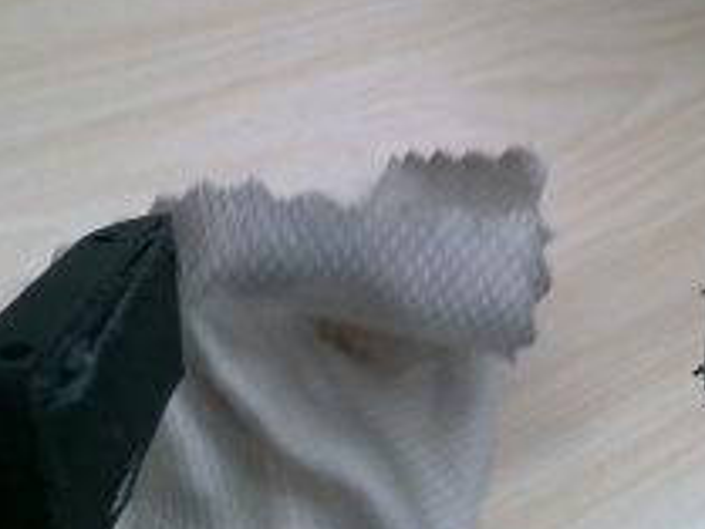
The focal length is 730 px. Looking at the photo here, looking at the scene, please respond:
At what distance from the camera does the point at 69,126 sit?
0.224m

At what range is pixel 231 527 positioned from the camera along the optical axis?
7.25 inches

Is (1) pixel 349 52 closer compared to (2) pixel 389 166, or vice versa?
(2) pixel 389 166

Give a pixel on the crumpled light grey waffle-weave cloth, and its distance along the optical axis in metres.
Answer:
(342, 375), 0.200 metres

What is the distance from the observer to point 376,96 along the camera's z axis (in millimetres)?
244

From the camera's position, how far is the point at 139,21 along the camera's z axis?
0.799 feet

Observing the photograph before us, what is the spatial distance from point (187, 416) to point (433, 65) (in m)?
0.143

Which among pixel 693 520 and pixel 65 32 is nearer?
pixel 693 520

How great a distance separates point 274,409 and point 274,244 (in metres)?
0.049

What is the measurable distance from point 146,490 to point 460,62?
0.557 feet

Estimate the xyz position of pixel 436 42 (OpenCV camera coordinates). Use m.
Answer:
(0.030, -0.080, 0.257)

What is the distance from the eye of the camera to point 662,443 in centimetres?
20.7

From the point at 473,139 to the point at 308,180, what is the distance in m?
0.058

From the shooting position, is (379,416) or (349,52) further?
(349,52)

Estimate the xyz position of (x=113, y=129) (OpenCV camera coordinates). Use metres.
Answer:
(-0.073, -0.042, 0.226)

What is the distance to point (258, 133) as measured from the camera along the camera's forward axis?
9.13 inches

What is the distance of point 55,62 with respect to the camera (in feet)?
0.764

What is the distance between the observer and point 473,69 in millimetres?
254
